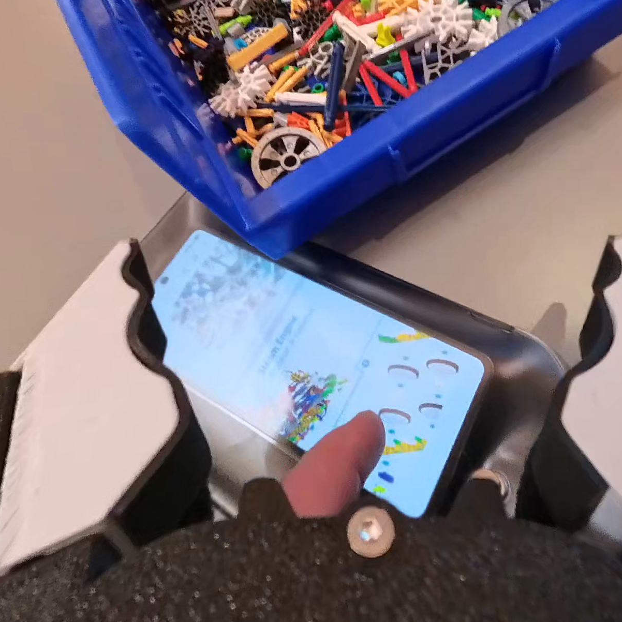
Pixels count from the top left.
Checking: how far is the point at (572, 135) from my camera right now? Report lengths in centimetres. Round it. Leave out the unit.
17

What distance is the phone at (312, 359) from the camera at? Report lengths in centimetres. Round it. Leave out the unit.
17

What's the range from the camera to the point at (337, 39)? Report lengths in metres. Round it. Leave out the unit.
0.23

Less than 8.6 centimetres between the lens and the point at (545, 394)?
No.

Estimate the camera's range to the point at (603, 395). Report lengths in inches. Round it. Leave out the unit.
3

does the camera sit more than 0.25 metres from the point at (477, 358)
No.

